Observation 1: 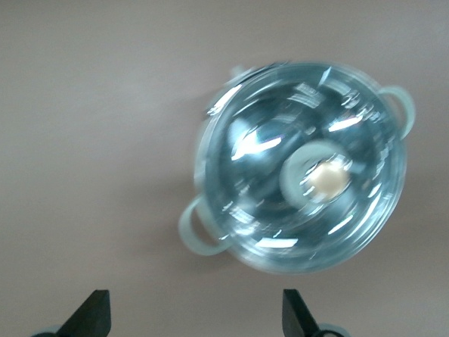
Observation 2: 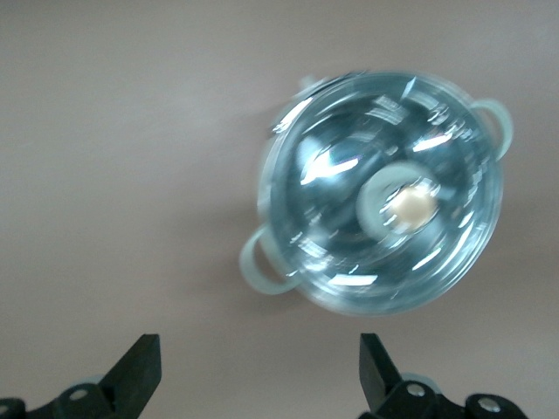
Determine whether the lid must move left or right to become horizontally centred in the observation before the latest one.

Left

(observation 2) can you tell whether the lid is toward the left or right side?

Right

